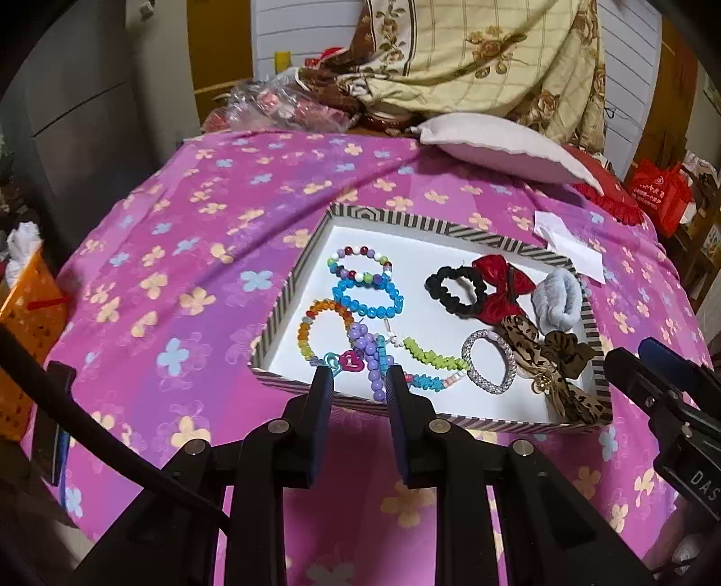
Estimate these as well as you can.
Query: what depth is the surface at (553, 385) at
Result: ~0.208 m
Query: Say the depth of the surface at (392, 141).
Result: ~0.564 m
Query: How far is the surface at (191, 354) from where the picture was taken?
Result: ~0.233 m
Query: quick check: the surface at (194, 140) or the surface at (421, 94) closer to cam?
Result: the surface at (194, 140)
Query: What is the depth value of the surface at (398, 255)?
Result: ~0.324 m
